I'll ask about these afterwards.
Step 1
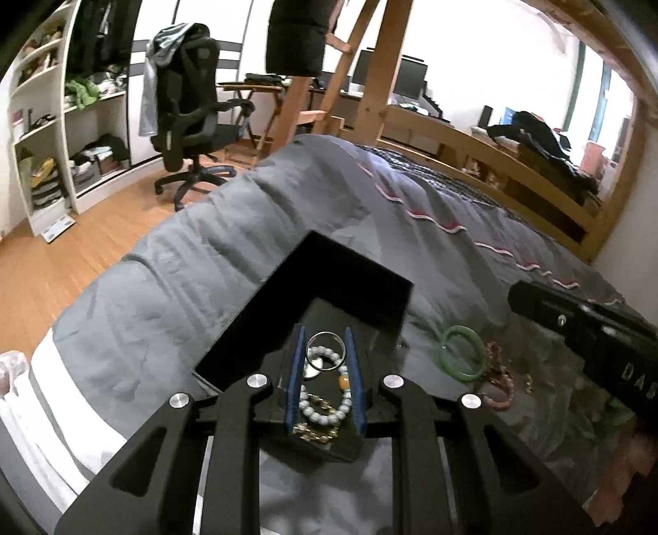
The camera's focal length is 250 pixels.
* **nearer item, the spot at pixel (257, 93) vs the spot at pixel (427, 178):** spot at pixel (427, 178)
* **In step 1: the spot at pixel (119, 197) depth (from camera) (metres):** 1.3
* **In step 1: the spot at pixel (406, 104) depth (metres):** 1.4
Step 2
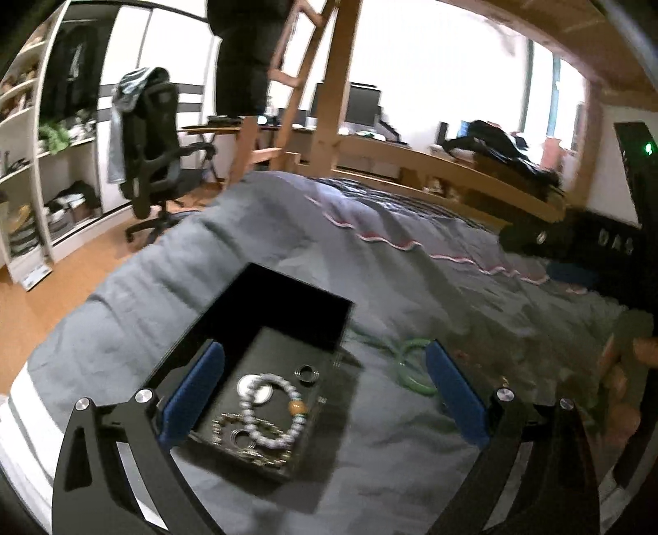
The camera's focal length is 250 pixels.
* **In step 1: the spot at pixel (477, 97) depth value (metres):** 1.3
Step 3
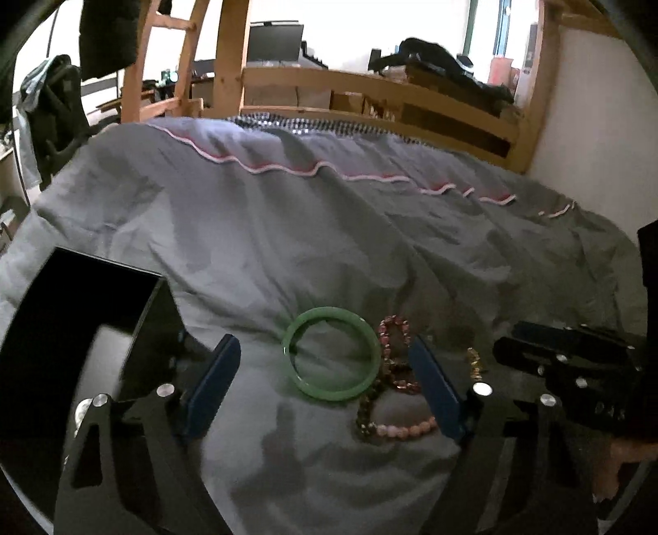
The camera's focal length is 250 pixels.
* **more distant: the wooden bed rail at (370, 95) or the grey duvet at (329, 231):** wooden bed rail
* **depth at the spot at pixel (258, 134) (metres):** 0.4
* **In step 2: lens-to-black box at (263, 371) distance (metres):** 0.2
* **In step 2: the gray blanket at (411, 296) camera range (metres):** 0.4
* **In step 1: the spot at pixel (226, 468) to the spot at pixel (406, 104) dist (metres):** 1.9
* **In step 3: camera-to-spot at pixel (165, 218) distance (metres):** 0.2
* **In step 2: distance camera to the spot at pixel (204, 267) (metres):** 0.3
